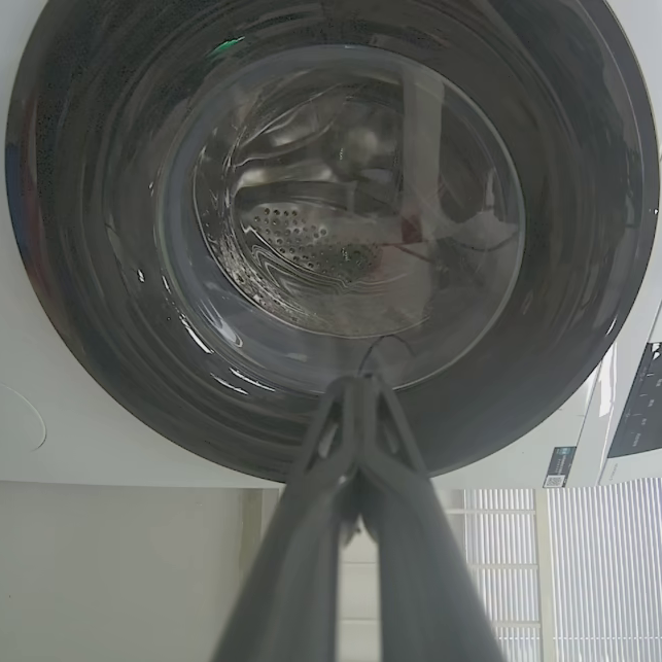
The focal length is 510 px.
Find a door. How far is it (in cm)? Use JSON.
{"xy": [96, 341], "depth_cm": 42.5}
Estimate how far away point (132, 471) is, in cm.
58.4
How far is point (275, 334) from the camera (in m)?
0.52
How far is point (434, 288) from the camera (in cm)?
47.3
